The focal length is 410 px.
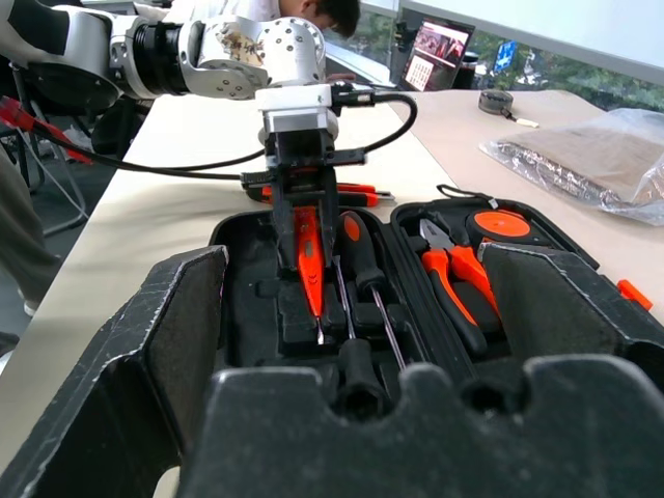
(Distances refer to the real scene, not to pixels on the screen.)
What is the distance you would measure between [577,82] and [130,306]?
1046 millimetres

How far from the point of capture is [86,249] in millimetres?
347

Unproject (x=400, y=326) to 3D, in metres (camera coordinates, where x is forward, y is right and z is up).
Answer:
(0.267, 0.048, -0.053)

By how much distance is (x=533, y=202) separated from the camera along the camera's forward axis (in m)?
0.463

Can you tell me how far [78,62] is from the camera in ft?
0.994

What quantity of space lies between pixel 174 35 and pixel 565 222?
41.4cm

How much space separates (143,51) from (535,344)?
0.349 meters

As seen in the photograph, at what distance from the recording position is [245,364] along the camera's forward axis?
252 millimetres

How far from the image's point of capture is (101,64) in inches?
12.52

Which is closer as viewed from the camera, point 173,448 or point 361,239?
point 173,448

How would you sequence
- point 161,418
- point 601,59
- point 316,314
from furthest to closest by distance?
point 601,59
point 316,314
point 161,418

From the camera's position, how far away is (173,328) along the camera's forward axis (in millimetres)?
65

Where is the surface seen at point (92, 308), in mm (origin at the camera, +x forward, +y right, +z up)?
(296, -170, -46)

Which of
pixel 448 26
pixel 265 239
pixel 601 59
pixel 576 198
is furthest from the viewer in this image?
pixel 448 26

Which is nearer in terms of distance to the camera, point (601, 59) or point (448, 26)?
point (601, 59)

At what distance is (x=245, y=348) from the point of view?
0.857 ft

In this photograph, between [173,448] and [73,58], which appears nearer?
[173,448]

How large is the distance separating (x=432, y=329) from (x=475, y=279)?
0.065m

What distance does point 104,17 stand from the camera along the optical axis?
0.323 meters

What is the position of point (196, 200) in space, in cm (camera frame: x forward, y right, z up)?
(41.6, -13.2, 4.6)

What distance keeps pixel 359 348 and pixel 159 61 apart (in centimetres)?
27.0

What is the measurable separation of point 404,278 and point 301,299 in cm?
7.6

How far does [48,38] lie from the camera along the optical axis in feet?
0.948
